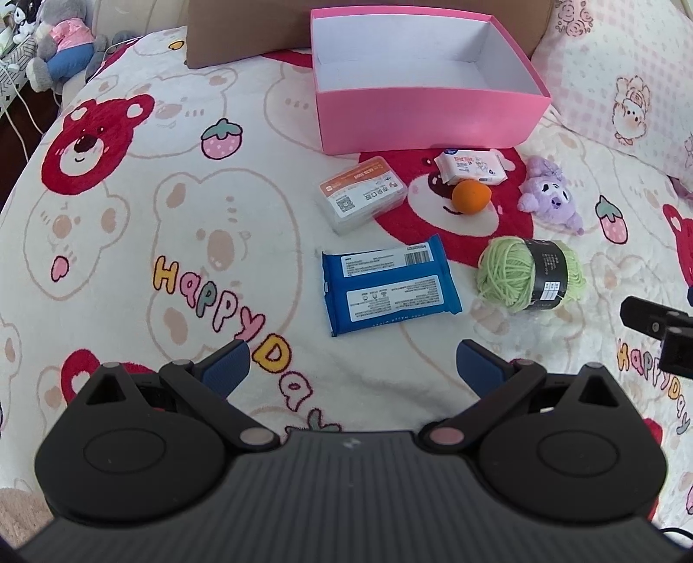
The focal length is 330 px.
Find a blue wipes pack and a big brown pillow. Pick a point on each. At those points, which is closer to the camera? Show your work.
Blue wipes pack: pixel (388, 286), depth: about 30.4 cm
Big brown pillow: pixel (225, 30), depth: about 38.4 cm
Depths: 30.4 < 38.4
Closer to the camera: blue wipes pack
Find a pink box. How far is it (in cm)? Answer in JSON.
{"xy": [405, 77], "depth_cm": 42.6}
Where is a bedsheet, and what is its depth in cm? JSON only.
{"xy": [162, 225], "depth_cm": 33.8}
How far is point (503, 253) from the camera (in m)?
0.278
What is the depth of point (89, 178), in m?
0.351
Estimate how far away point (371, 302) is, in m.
0.300
